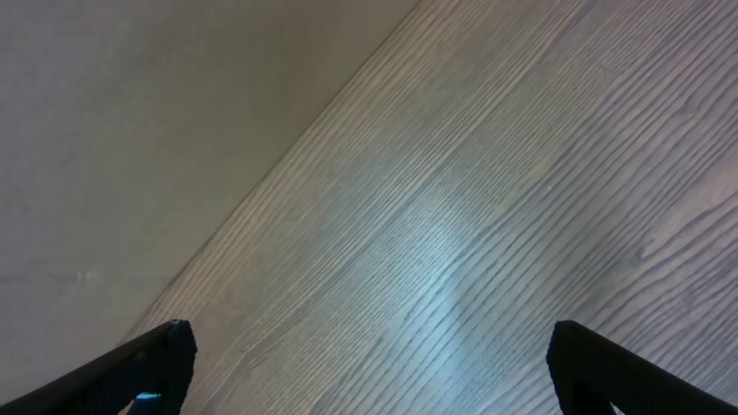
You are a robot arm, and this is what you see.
- distance the surface at (604, 385) to the surface at (148, 242): 47.5 cm
- distance camera to the surface at (226, 148): 42.3 cm
- closer: the surface at (490, 377) or the surface at (341, 194): the surface at (490, 377)
- Distance (the surface at (657, 292), the surface at (490, 377)): 17.7 cm
- the surface at (148, 242) distance from viewpoint: 43.8 cm
